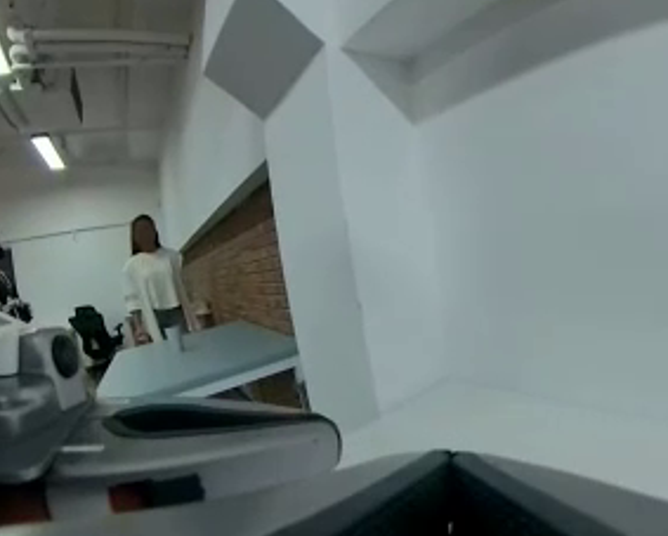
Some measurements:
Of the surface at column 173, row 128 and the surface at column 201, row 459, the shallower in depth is the surface at column 201, row 459.
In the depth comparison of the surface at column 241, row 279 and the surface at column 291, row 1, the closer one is the surface at column 291, row 1.
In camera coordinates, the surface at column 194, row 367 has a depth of 136.3 centimetres.
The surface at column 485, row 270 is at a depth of 60.5 centimetres.
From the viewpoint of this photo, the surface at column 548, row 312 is 49.6 centimetres away.
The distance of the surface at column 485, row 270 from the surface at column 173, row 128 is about 359.7 centimetres.
